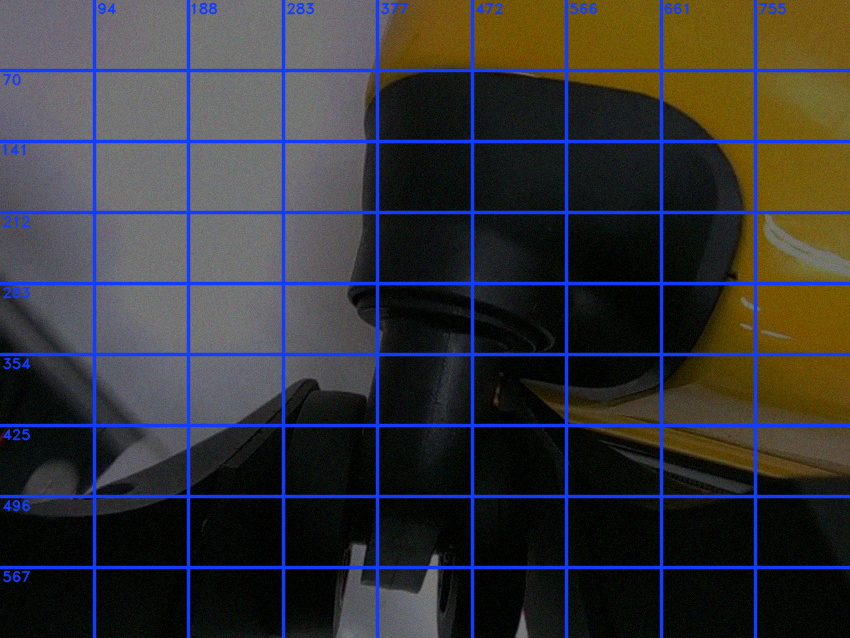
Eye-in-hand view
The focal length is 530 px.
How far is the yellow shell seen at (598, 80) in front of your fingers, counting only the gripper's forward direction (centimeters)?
1.7 centimetres or so.
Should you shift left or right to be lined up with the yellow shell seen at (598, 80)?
Looks like right.
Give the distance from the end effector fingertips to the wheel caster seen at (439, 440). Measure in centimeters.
The wheel caster seen at (439, 440) is 5.0 centimetres away.
